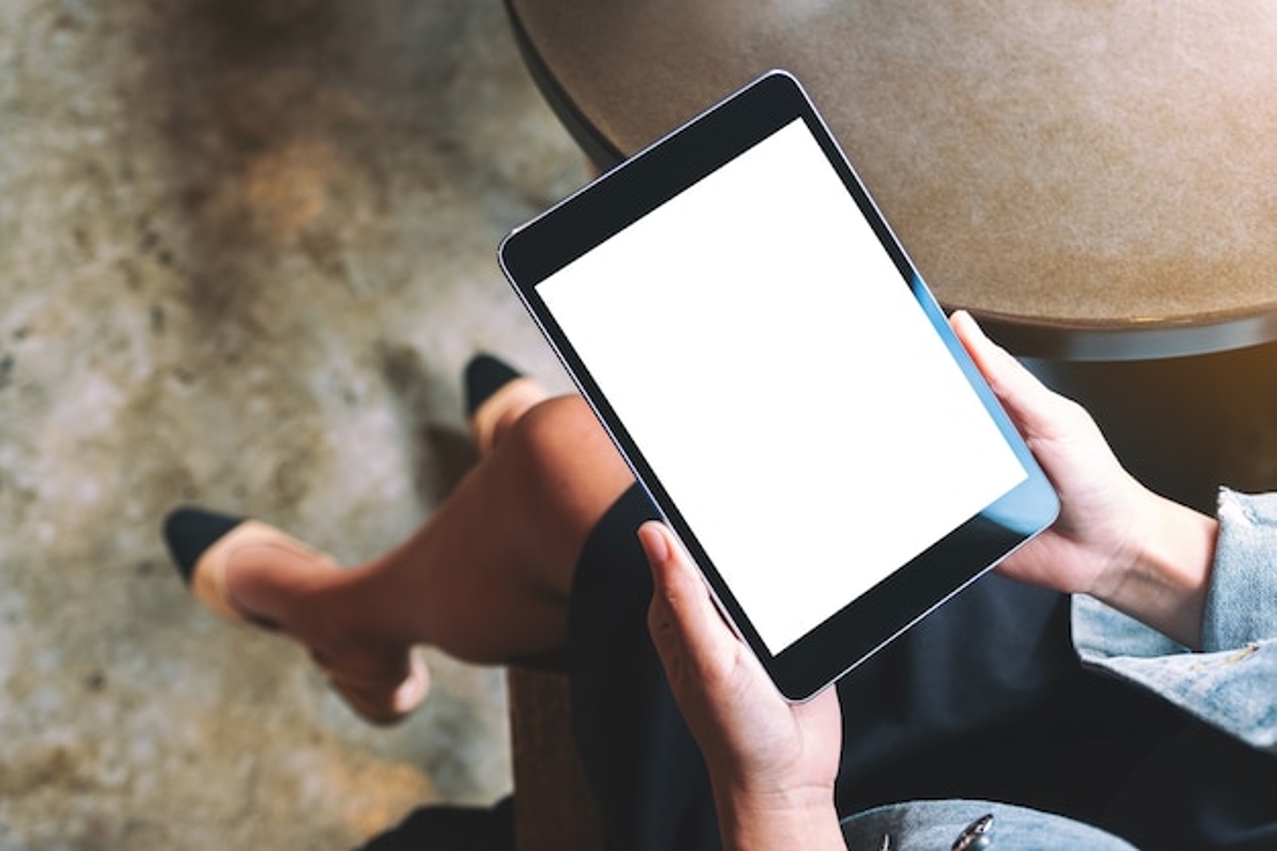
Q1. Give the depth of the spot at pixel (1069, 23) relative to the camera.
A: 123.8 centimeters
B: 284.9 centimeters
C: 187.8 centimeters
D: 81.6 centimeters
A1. D

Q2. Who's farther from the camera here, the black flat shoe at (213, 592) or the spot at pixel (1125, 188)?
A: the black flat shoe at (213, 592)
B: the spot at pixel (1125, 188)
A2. A

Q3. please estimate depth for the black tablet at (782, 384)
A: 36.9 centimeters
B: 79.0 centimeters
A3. B

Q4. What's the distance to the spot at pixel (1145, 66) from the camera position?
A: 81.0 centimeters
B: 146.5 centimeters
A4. A

